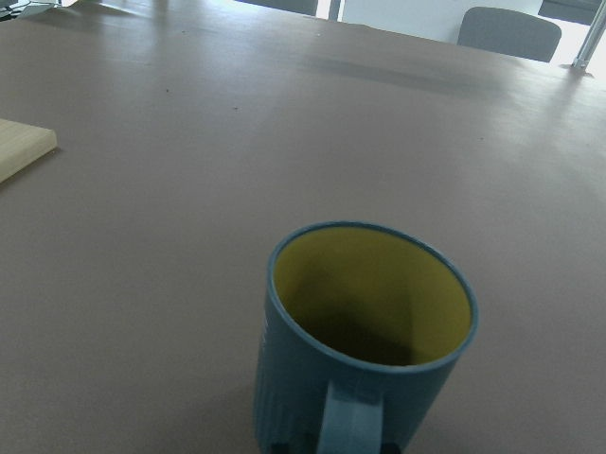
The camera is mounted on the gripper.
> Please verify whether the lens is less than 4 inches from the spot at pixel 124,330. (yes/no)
No
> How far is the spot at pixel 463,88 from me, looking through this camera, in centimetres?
81.6 centimetres or so.
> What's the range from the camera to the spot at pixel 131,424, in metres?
That's 0.205 metres.
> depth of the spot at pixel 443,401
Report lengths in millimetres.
Estimated at 243 millimetres.
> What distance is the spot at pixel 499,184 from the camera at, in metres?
That's 0.491 metres.
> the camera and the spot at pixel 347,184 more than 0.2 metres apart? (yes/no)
Yes
